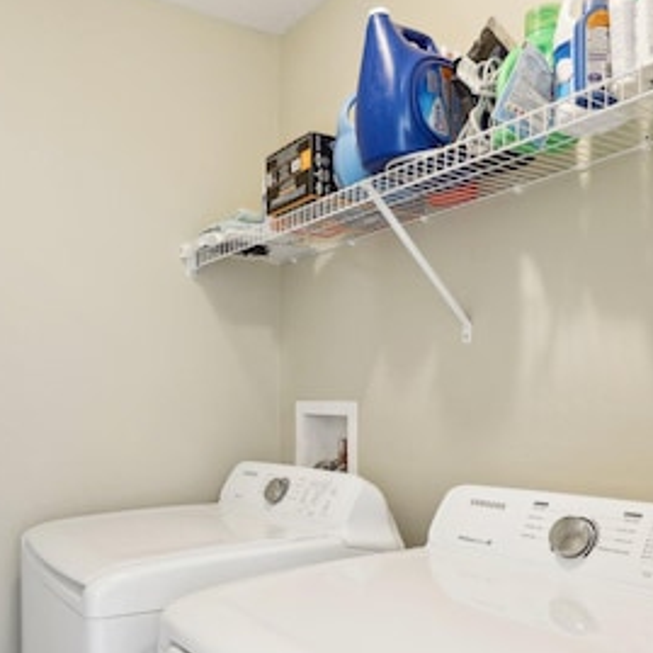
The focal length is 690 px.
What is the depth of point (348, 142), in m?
1.579
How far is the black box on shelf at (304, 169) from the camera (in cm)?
172.4
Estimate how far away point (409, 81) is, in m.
1.370
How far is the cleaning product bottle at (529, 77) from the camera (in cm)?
119.2
